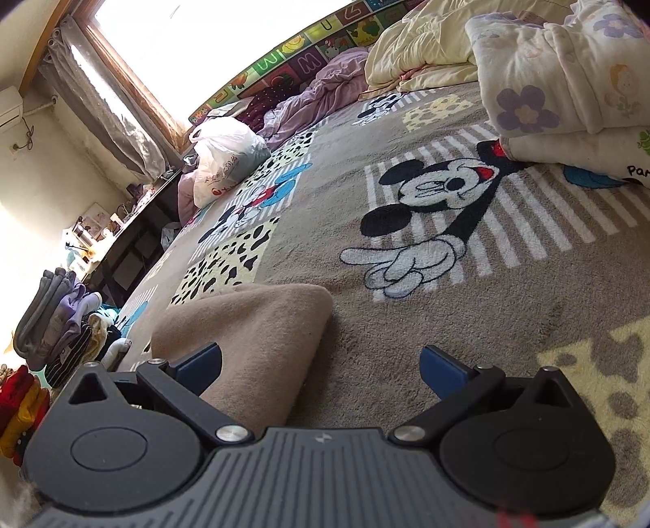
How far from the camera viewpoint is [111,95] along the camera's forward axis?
4.360ft

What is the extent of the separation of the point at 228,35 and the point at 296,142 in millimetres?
1036

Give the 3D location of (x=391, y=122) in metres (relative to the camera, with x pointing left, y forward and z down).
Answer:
(-0.148, 0.565, -0.317)

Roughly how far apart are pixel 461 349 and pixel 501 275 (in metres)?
0.066

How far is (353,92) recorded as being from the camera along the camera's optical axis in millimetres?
985

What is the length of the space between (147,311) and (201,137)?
703 mm

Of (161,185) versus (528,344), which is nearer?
(528,344)

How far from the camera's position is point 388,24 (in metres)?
1.071

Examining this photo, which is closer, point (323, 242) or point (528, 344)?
point (528, 344)

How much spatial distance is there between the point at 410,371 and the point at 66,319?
0.677 meters

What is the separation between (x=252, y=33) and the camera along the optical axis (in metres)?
1.246

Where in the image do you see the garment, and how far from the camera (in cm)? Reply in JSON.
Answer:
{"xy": [252, 325], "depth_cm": 25.4}

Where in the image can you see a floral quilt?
(561, 81)

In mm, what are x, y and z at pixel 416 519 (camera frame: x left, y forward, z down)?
(-15, 34, 38)

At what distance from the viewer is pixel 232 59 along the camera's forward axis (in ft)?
4.435

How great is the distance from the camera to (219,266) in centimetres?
53.2

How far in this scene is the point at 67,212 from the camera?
4.972 ft

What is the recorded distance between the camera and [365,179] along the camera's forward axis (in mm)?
433

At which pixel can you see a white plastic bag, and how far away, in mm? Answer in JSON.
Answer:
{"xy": [224, 159], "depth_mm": 985}

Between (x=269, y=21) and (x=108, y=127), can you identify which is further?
(x=108, y=127)
